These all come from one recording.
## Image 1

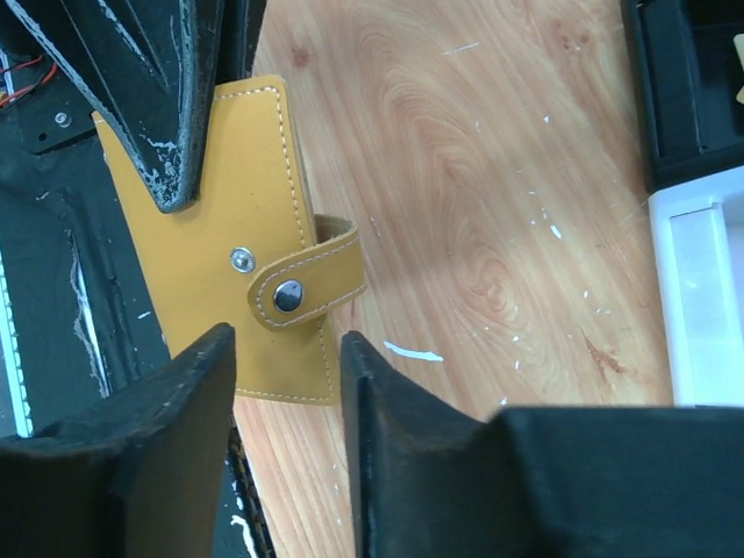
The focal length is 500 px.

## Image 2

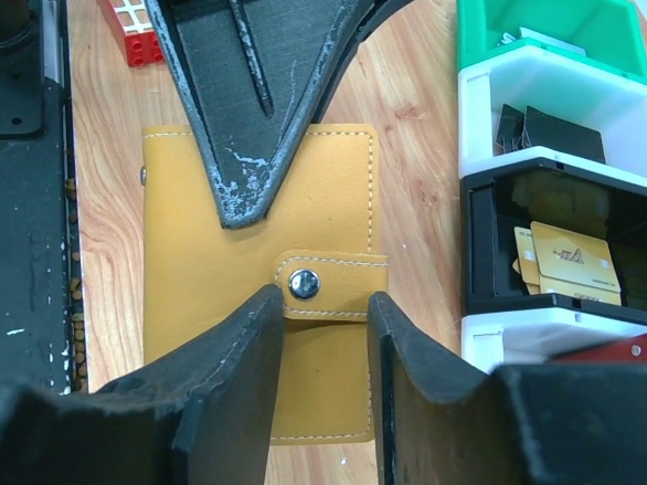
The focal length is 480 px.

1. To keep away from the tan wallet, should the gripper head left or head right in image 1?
right
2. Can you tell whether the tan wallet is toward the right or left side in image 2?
left
